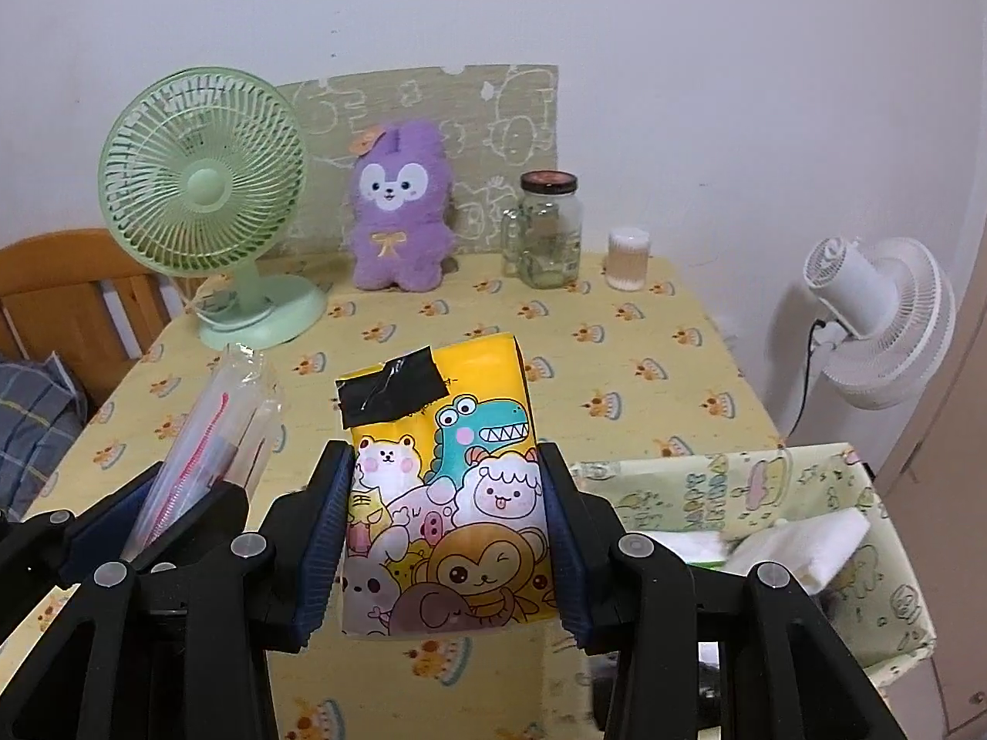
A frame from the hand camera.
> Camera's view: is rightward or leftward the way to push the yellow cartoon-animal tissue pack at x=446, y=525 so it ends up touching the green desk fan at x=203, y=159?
Leftward
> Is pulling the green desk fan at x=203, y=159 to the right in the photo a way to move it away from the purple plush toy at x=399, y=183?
No
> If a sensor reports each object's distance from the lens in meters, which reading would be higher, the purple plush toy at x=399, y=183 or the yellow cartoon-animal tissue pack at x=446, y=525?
The purple plush toy
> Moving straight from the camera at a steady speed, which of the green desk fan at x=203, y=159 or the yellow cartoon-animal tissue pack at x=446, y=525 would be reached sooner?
The yellow cartoon-animal tissue pack
